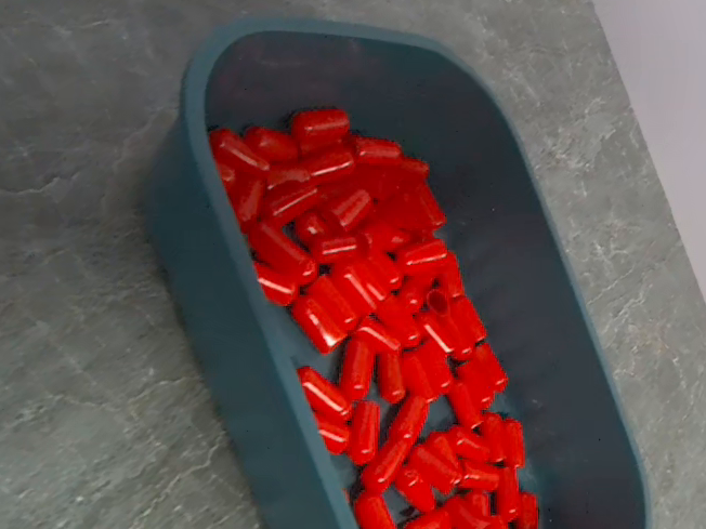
<question>In this picture, how far from the camera is the spot at pixel (x=194, y=82)? (in inches)</question>
<answer>Roughly 9.9 inches.</answer>
<question>Depth estimate for the spot at pixel (x=404, y=221), please. (in inches)</question>
<answer>Somewhere near 14.1 inches.</answer>
<question>Give me the range from the camera to the spot at pixel (x=676, y=219). (in inches)</question>
<answer>Maybe 24.3 inches.</answer>
<question>Order the spot at pixel (x=414, y=260) and the spot at pixel (x=623, y=286) by distance to the camera: which is closest?</question>
<answer>Pretty sure it's the spot at pixel (x=414, y=260).</answer>
<question>How far away does the spot at pixel (x=34, y=260) sit from the point where this was shot? (in inches)</question>
<answer>About 10.9 inches.</answer>
